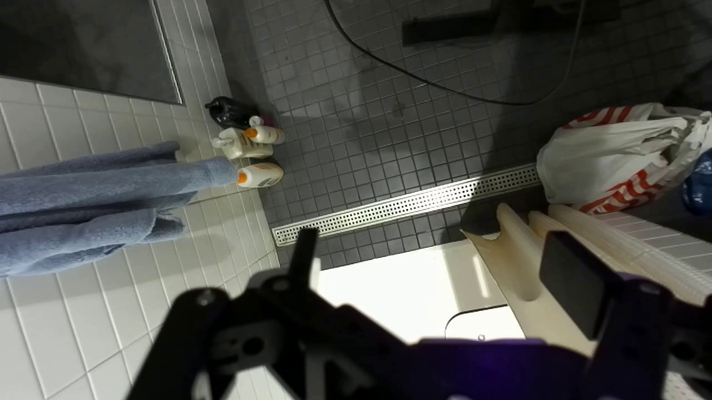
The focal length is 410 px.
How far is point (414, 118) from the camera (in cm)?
134.5
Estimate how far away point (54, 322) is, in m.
0.64
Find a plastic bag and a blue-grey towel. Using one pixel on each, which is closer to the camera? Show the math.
Plastic bag: at (612, 155), depth ≈ 107.5 cm
Blue-grey towel: at (111, 194), depth ≈ 66.2 cm
Comparison: 66.2 < 107.5
Closer to the camera: blue-grey towel
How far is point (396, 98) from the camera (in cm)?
135.2
